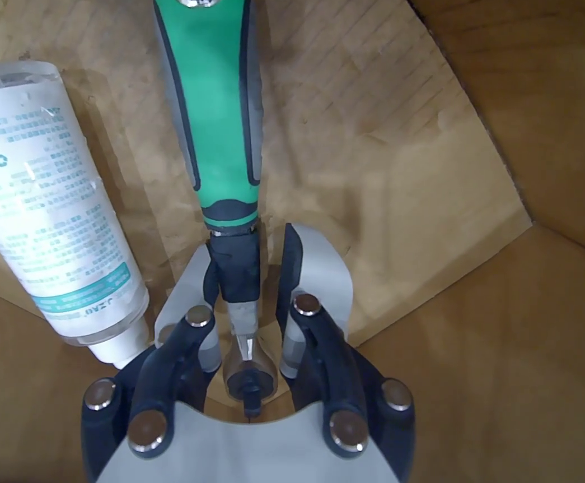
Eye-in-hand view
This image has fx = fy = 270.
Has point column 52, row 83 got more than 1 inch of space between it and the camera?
Yes.

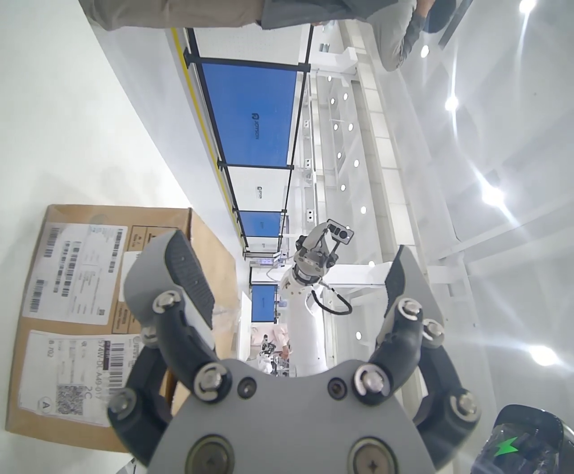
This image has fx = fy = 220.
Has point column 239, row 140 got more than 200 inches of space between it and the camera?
No.

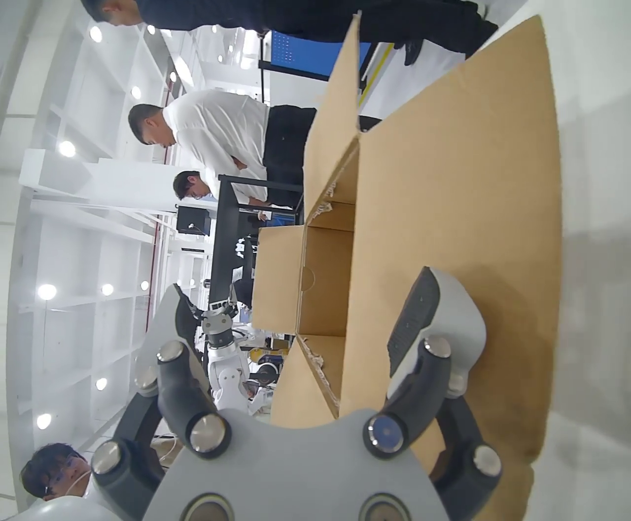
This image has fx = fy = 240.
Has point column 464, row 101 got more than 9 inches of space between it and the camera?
No.

